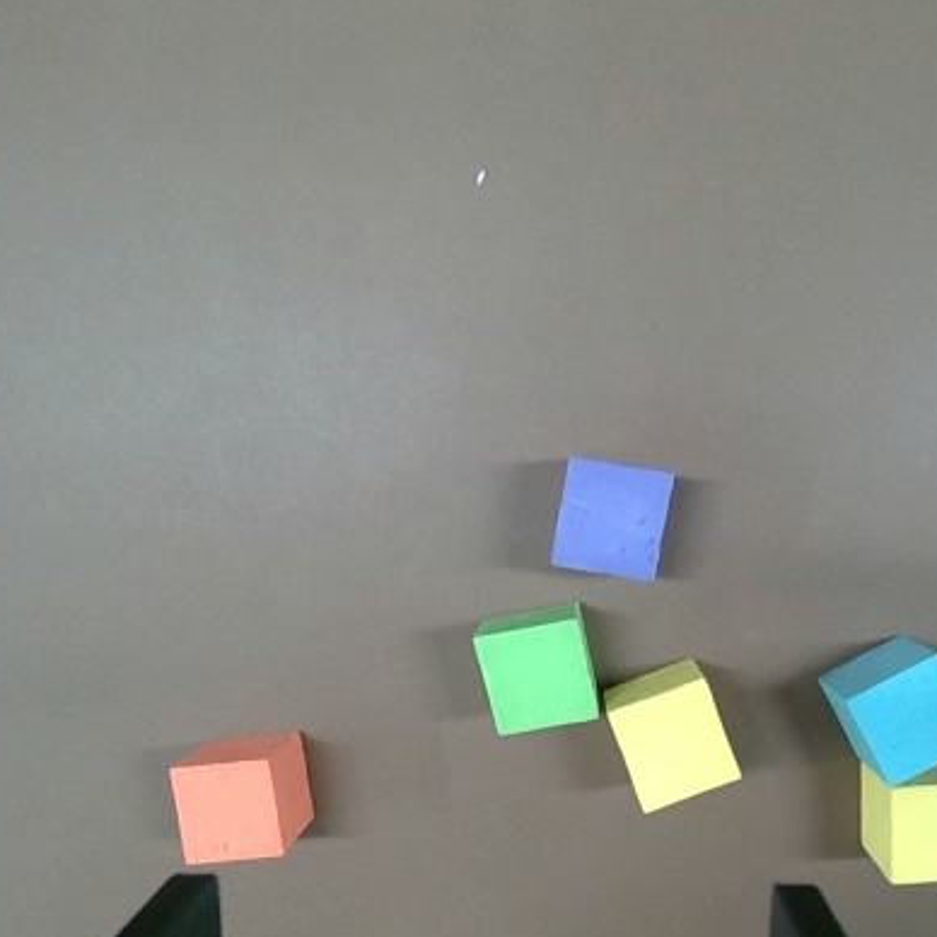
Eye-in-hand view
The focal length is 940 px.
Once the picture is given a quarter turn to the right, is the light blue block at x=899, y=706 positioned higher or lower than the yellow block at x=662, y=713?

lower

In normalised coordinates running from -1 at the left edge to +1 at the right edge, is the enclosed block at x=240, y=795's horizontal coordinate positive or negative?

negative

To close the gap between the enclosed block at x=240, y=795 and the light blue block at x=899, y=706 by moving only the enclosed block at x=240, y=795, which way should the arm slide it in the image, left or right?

right

